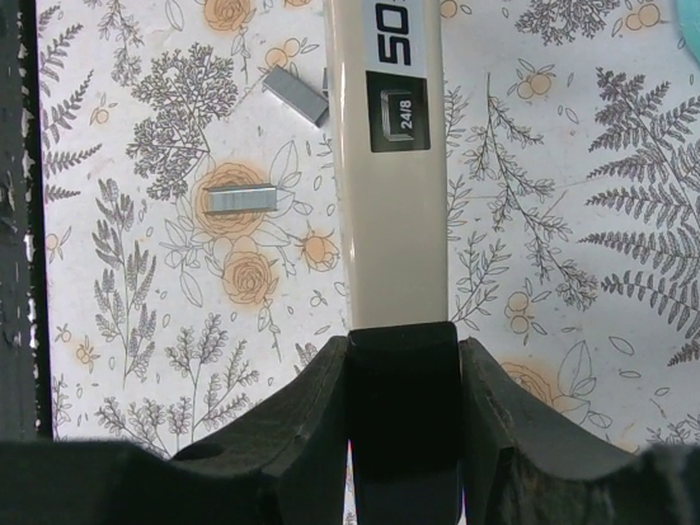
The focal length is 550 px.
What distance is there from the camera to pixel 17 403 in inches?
11.99

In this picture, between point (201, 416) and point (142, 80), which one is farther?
point (142, 80)

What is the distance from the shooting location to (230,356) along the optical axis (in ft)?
0.917

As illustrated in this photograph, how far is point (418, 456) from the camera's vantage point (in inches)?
5.08

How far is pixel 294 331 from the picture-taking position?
0.273 m

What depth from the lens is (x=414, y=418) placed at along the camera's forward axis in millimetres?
128

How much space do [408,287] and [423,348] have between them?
14 millimetres

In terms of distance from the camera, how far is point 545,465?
6.1 centimetres

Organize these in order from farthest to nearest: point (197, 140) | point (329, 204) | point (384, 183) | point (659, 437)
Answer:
point (197, 140) → point (329, 204) → point (659, 437) → point (384, 183)

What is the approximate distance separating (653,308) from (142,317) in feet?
0.819

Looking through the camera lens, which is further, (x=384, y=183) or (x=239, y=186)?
(x=239, y=186)

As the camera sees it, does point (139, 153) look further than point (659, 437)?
Yes

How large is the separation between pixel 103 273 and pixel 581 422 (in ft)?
0.823

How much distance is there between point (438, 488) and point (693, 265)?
17.4 cm

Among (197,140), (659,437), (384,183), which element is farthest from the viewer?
(197,140)

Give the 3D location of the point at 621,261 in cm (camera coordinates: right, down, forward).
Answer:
(12.3, -0.1, 23.8)

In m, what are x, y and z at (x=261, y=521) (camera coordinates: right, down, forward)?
(-0.010, 0.029, 0.063)

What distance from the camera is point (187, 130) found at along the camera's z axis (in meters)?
0.303

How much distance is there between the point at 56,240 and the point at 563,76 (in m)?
0.277

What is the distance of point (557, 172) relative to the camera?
251mm

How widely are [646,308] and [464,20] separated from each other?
0.164m

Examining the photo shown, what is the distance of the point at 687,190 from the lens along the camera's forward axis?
0.234 m

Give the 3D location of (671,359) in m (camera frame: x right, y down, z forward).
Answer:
(0.142, 0.043, 0.227)
